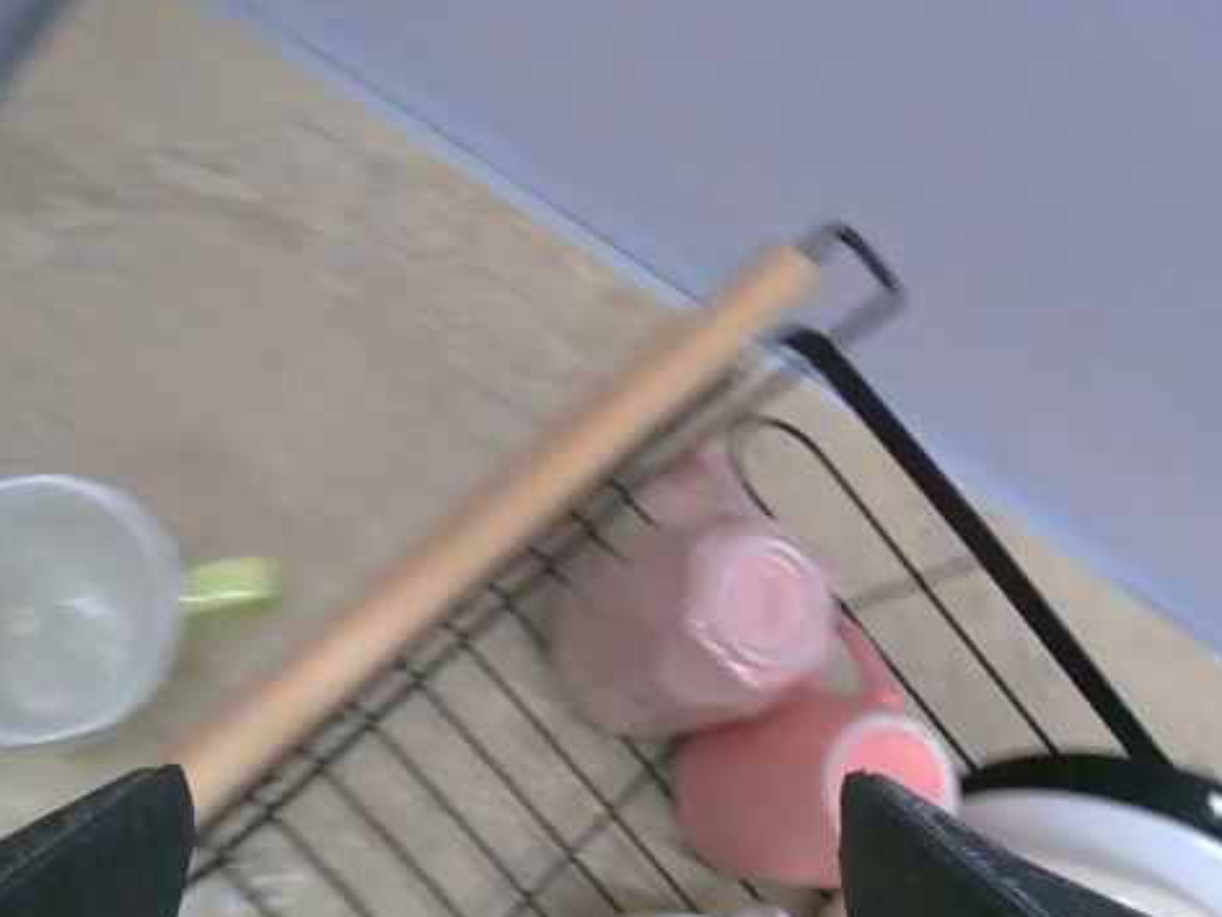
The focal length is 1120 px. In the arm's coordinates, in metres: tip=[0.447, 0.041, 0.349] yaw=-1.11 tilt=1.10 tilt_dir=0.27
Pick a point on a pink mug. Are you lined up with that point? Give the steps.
Pink mug: pixel (759, 768)
Where the gripper would land if lowered straight down: (253, 836)
Error right in the image ≈ 0.180 m
Error up in the image ≈ 0.026 m
Image right, in the arm's axes = (cos(yaw), sin(yaw)) = (cos(-1.11), sin(-1.11)) = (0.445, -0.896)
Image up, in the arm's axes = (-sin(yaw), cos(yaw)) = (0.896, 0.445)
Move = error right × image right + error up × image up = 0.180 × (0.445, -0.896) + 0.026 × (0.896, 0.445) = (0.103, -0.150) m
Target = tip + move = (0.447, 0.041) + (0.103, -0.150) = (0.550, -0.109) m
Length of the move = √(0.103² + (-0.150)²) = 0.182 m
Lined up (within 0.02 m)? 0.182 ≥ 0.02, so no
